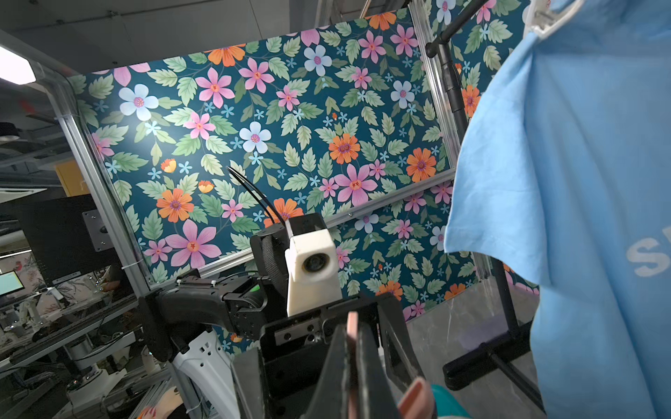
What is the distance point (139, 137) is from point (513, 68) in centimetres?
81.0

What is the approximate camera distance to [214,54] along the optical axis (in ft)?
2.16

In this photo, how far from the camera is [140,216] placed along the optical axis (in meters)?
0.63

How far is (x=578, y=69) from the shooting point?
20.4cm

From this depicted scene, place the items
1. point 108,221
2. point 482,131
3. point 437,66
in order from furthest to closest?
point 437,66 → point 108,221 → point 482,131

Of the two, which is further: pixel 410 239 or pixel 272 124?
pixel 410 239

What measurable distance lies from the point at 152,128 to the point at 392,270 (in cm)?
82.5

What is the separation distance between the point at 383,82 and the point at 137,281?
2.935 ft

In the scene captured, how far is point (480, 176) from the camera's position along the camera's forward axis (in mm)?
227

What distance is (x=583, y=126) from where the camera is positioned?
20.7 centimetres

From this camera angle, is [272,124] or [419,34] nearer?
[272,124]

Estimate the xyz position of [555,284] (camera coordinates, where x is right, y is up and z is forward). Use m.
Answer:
(0.200, -0.072, 0.226)

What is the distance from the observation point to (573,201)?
0.21 m

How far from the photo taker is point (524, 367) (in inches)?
20.54

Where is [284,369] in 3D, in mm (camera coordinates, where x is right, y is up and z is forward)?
(-53, -131, 199)

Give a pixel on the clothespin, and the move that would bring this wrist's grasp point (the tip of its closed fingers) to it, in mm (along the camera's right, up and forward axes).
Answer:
(351, 326), offset (1, 7, -5)

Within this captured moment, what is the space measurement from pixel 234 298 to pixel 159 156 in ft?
1.79

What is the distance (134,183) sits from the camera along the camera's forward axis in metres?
0.62
